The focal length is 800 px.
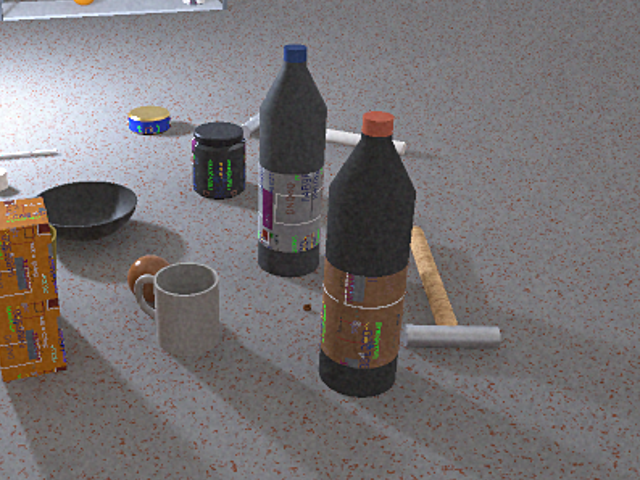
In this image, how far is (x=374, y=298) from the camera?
0.835 meters

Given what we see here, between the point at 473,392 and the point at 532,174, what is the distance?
658 millimetres

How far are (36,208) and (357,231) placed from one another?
0.346 meters

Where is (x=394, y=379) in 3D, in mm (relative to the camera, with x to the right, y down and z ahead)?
(83, 157, 917)

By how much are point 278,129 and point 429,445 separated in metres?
0.426

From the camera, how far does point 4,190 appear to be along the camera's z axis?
1.316 metres

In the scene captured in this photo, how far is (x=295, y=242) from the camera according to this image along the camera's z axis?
3.570 feet

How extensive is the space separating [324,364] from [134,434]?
0.728ft

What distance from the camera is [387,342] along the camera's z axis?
2.856 ft

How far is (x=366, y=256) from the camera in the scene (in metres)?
0.811

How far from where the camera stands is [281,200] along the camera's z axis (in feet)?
3.474

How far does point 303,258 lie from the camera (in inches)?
43.53

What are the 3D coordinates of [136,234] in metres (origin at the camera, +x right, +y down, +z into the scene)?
(-0.279, -0.008, 1.202)

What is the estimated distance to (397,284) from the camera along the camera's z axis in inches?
33.09

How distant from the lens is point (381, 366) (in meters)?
0.882

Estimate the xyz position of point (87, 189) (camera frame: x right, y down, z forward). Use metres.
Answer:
(-0.370, -0.081, 1.254)
